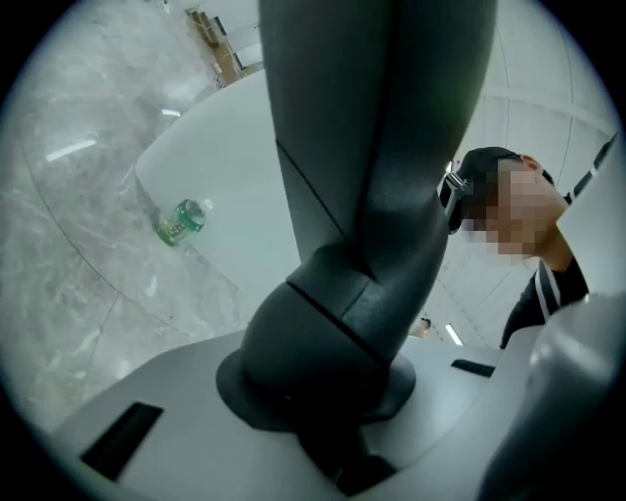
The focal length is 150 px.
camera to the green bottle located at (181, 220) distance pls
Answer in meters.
I'd estimate 0.339 meters.
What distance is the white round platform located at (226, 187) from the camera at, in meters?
I'd estimate 0.391 meters.
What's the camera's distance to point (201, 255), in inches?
Depth: 20.4 inches.
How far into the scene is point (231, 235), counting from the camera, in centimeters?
It's about 49.5 centimeters away.
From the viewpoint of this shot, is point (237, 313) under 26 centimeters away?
No.
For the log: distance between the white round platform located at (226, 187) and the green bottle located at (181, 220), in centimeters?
About 16.6 centimeters.
